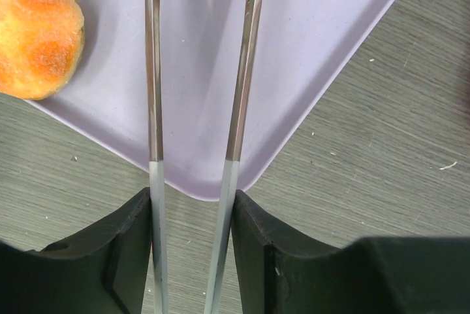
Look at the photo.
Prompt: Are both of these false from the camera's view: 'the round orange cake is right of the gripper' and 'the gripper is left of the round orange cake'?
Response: yes

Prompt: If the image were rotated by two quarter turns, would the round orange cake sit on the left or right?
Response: right

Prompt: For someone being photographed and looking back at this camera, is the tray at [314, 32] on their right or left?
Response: left

